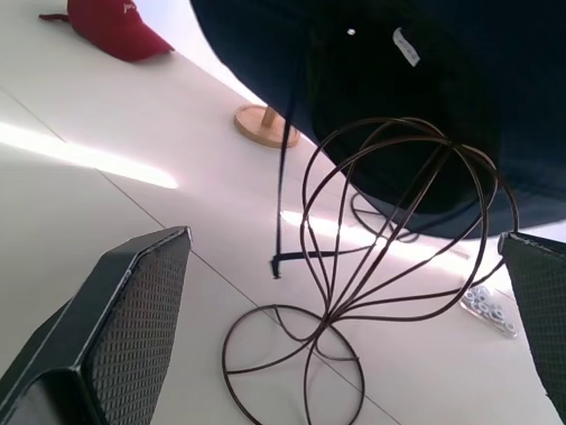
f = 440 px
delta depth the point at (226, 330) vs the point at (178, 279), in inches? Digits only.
12.7
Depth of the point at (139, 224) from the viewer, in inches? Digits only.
19.0
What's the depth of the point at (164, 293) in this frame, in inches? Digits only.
3.4
